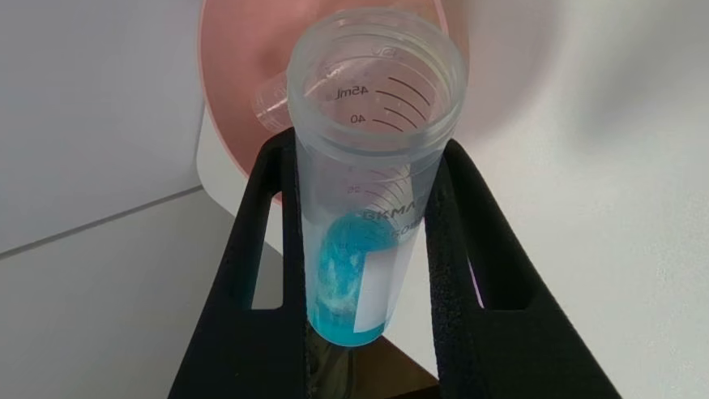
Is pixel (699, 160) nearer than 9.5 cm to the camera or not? no
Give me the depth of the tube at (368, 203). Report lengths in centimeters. about 11 cm
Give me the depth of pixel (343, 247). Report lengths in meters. about 0.12 m
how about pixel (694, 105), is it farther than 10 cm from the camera yes
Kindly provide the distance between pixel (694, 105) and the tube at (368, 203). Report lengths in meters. about 0.19 m
